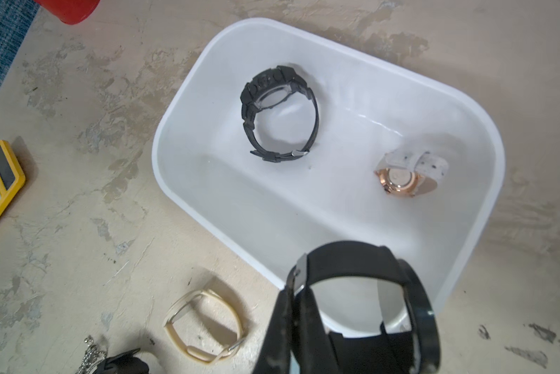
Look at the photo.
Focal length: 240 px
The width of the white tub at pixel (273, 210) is 17 cm.
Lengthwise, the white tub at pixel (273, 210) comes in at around 26 cm.
